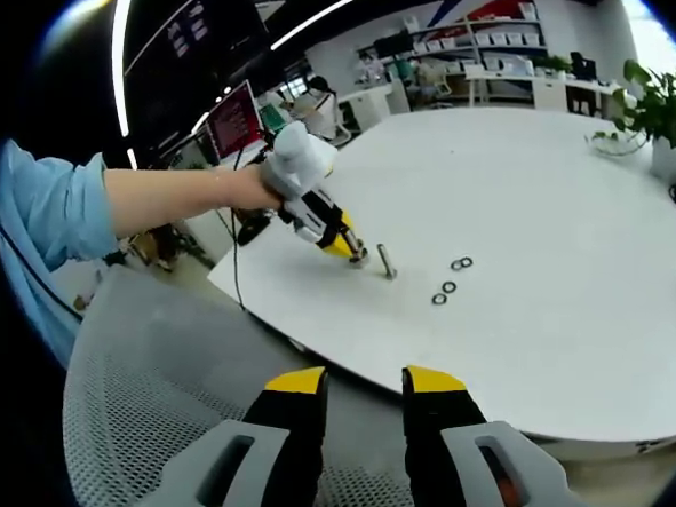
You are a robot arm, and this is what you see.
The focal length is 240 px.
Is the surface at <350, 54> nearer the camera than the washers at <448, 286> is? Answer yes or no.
No.

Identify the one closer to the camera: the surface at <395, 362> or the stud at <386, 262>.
The surface at <395, 362>.

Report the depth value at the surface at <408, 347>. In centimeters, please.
About 25.4 cm.

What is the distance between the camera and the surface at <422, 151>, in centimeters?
About 63.7 cm.

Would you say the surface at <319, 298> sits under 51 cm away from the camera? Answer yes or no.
Yes.

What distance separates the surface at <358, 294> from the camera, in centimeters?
About 34.6 cm.

